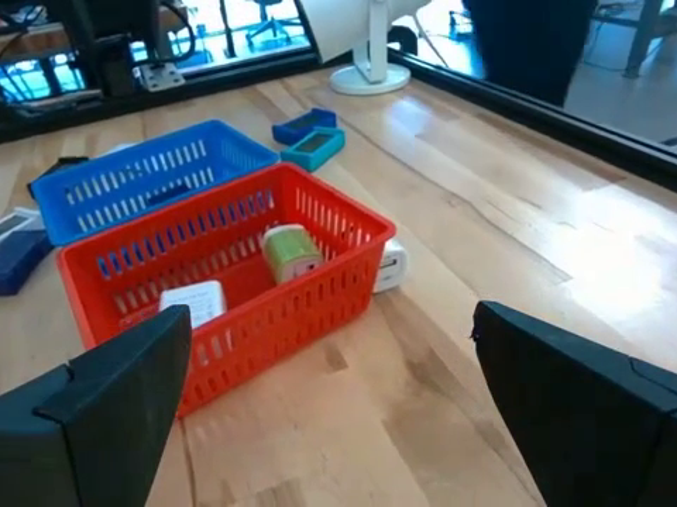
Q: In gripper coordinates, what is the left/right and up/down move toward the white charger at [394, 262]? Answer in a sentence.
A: The alignment correction needed for the white charger at [394, 262] in the gripper's own frame is 4.5 cm to the right and 4.6 cm down.
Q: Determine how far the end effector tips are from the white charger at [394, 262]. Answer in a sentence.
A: The white charger at [394, 262] sits 17.1 cm from the gripper's fingertips.
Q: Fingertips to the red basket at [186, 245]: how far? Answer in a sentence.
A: Measured from the fingertips, the red basket at [186, 245] is 20.5 cm away.
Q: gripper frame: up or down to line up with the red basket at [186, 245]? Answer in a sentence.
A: In the gripper frame, the vertical direction toward the red basket at [186, 245] is down.
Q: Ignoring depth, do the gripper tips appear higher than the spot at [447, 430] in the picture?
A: Yes.
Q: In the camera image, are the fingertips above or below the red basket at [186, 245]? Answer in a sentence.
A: The fingertips appear below the red basket at [186, 245] in the camera image.
